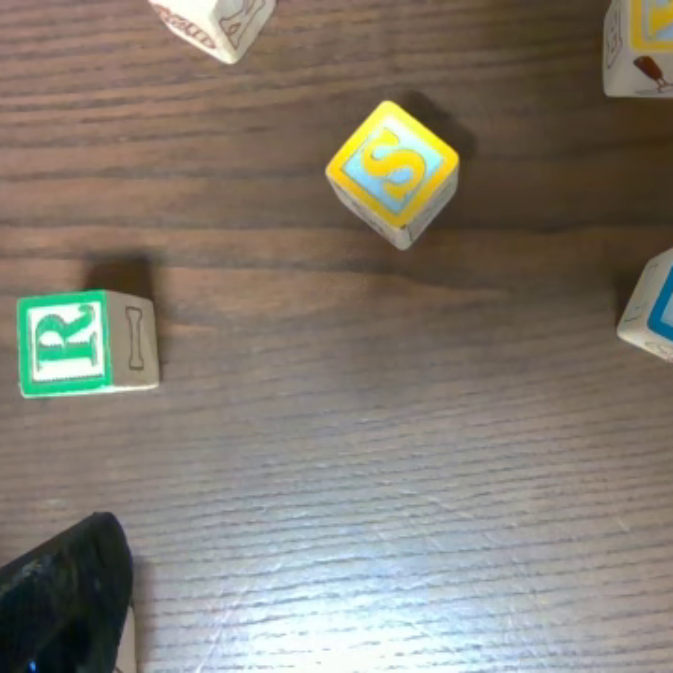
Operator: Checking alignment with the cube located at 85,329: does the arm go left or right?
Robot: left
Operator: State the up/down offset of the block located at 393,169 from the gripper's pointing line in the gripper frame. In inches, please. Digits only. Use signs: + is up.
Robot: 1.6
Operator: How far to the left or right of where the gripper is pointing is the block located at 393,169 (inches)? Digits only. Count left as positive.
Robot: 0.4
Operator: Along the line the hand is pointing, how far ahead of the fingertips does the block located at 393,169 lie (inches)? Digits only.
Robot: 4.4
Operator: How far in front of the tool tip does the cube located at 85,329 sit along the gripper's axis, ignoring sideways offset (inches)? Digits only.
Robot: 3.6
